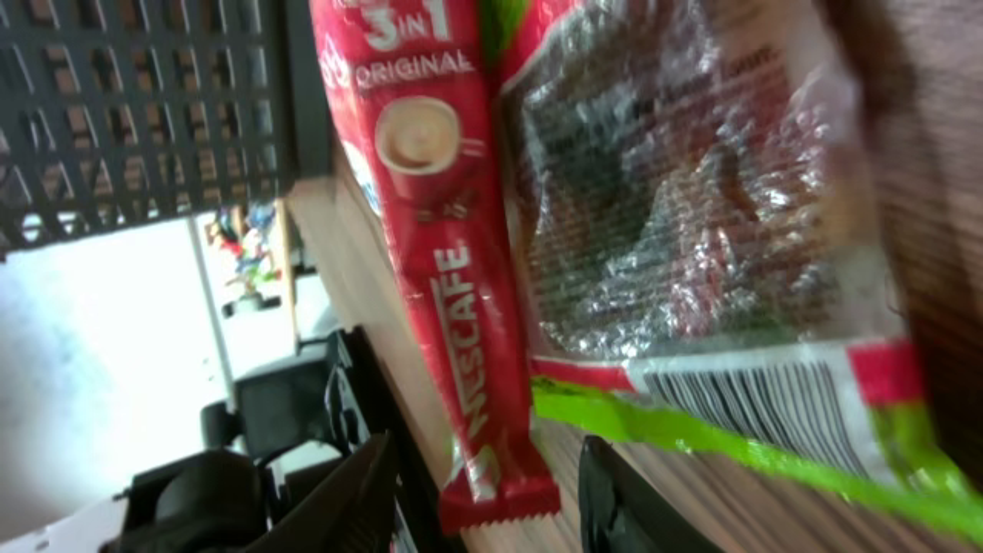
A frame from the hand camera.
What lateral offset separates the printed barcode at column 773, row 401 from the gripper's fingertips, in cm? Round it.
right by 4
